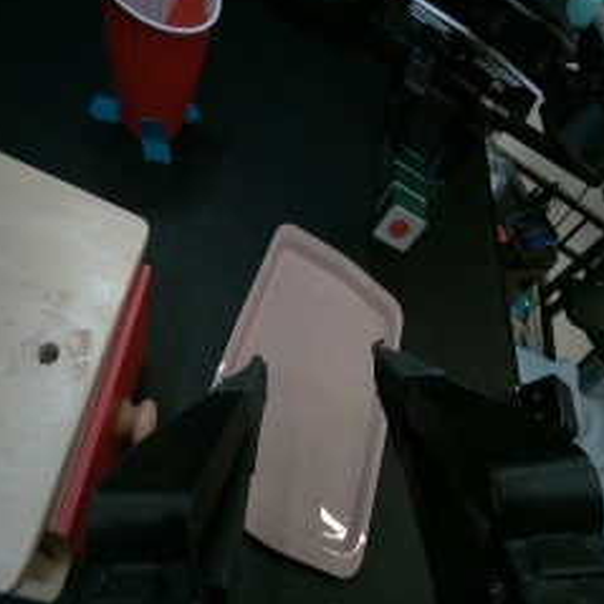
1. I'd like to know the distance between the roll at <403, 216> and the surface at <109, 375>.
The distance separating the roll at <403, 216> and the surface at <109, 375> is roughly 30.0 cm.
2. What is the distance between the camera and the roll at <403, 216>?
The depth of the roll at <403, 216> is 40.7 cm.
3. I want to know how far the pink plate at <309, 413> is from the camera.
The pink plate at <309, 413> has a depth from the camera of 36.6 cm.
